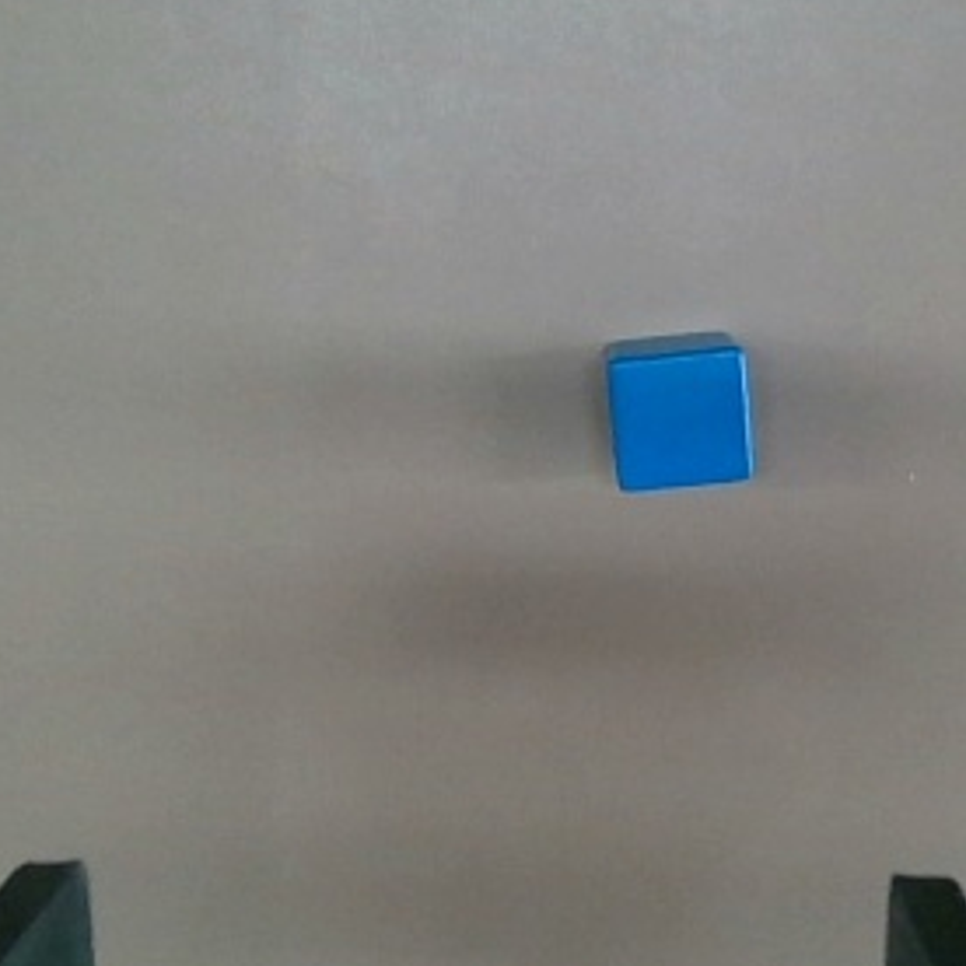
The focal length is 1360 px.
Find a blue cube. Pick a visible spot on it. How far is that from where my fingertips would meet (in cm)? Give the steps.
Where the fingertips would meet: at (500, 901), depth ≈ 16.4 cm
Blue cube: at (684, 414), depth ≈ 49.3 cm
Forward = object depth − fingertip depth = 49.3 − 16.4 = 32.9 cm
Right of the fingertips ≈ 4.5 cm
Down from the fingertips ≈ -5.7 cm
Distance = √(forward² + right² + down²) = √(32.9² + 4.5² + (-5.7)²) = 33.7 cm
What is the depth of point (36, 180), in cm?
52.2
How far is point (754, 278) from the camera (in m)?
0.533
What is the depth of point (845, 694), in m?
0.567
